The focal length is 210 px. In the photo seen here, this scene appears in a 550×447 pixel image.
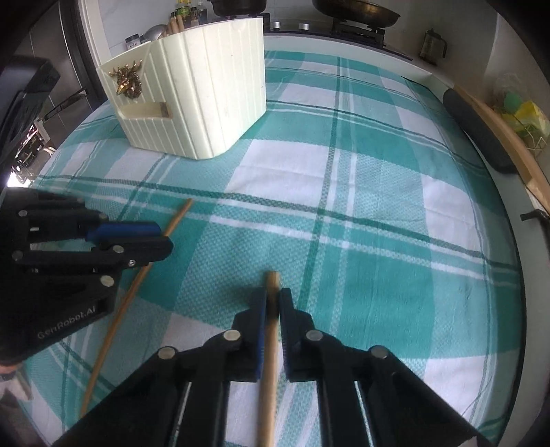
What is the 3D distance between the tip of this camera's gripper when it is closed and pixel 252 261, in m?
0.026

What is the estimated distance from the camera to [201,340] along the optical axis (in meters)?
0.114

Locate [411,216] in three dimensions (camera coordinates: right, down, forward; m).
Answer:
(0.120, -0.018, 0.152)

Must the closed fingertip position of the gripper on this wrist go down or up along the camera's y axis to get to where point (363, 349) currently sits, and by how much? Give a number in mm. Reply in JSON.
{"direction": "down", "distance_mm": 32}

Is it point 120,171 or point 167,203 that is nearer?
point 167,203

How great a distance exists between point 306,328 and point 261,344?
22mm

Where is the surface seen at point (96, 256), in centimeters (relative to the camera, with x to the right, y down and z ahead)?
(-9.3, 1.0, 8.3)

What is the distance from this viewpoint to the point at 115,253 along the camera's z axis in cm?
9.4

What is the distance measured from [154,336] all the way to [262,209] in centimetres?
12.1

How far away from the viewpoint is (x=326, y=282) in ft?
0.427

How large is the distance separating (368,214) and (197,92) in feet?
0.534

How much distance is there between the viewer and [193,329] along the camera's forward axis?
0.384ft

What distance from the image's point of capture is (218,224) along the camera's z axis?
0.502 ft

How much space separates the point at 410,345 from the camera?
0.344 ft

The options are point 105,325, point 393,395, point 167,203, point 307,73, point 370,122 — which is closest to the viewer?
point 393,395

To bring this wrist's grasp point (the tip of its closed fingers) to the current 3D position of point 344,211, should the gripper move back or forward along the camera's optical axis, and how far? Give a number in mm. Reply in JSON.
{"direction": "forward", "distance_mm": 26}

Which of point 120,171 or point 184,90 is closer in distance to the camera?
point 184,90

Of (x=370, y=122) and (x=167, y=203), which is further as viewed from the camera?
(x=370, y=122)

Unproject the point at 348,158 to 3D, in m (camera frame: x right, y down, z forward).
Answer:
(0.074, -0.076, 0.183)

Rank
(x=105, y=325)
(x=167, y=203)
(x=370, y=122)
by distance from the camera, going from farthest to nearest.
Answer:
(x=370, y=122) > (x=167, y=203) > (x=105, y=325)

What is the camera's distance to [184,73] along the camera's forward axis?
10.6 centimetres

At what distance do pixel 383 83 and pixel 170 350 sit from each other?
0.510 meters

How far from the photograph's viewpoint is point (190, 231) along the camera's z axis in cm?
15.0

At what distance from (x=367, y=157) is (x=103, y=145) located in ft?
1.194

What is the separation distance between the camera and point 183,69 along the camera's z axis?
103 mm

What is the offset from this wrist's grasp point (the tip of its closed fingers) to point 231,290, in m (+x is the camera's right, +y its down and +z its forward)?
(-0.027, -0.003, 0.000)

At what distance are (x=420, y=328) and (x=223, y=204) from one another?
0.568 ft
